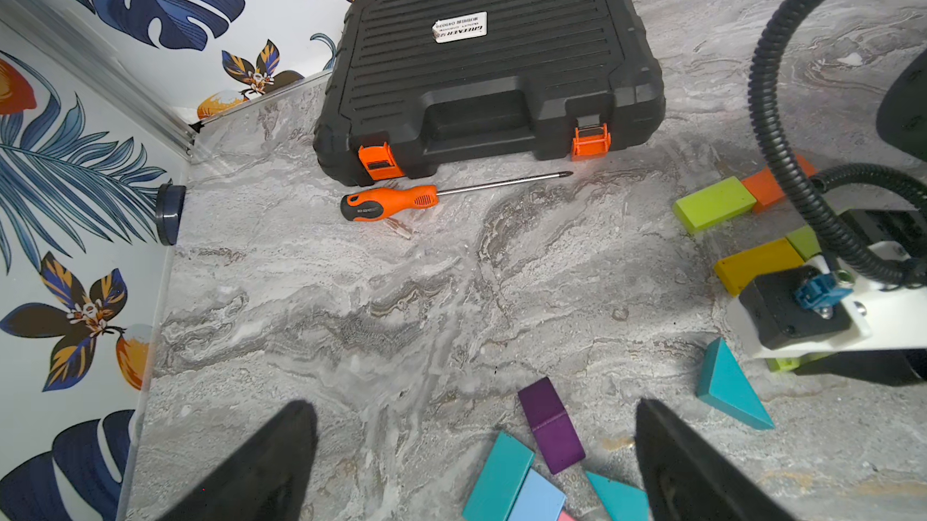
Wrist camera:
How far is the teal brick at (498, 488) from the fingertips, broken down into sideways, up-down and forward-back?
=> 1.6 cm to the right, 20.1 cm down, 9.2 cm forward
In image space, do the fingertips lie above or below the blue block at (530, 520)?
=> above
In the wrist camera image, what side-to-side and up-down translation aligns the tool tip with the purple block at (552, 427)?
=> 5.7 cm to the right, 16.5 cm down
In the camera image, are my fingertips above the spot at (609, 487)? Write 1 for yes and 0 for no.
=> 1
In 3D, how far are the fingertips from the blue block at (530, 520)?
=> 22.1 cm
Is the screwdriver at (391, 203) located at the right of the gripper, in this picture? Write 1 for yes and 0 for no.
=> 0
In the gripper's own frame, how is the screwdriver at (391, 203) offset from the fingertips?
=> 9.3 cm to the left, 8.4 cm down, 30.3 cm forward
